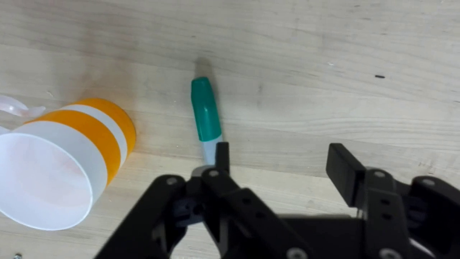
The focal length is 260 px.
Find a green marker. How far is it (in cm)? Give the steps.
Location: (203, 101)
Edges: (196, 123), (219, 118)
Size in pixels = √((219 - 196)² + (123 - 118)²) = 24 px
Actual size ≈ 2.0 cm
Depth = focal length × actual size / size in pixels = 260 × 2.0 / 24 = 21.7 cm
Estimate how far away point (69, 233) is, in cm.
29.8
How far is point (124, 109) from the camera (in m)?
0.24
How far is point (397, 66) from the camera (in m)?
0.21
